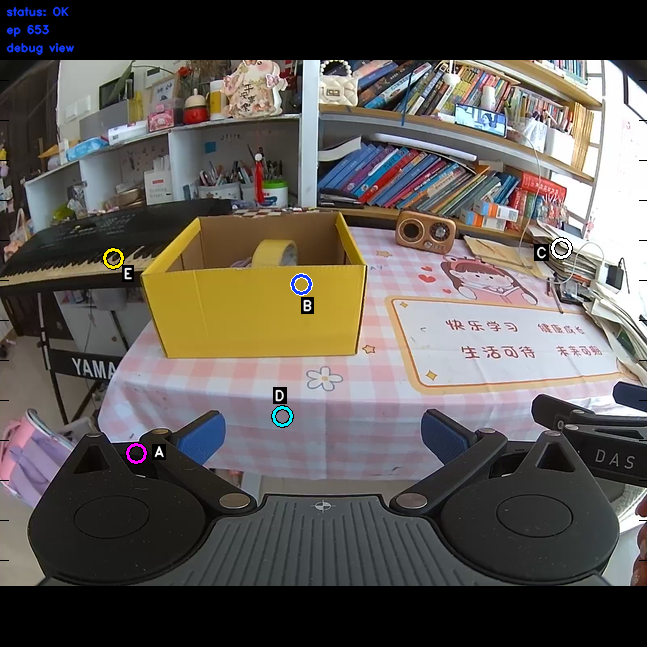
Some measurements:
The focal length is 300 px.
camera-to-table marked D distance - 13 inches
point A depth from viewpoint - 3 inches
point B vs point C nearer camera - Point B
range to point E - 22 inches
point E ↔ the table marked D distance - 23 inches
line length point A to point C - 36 inches
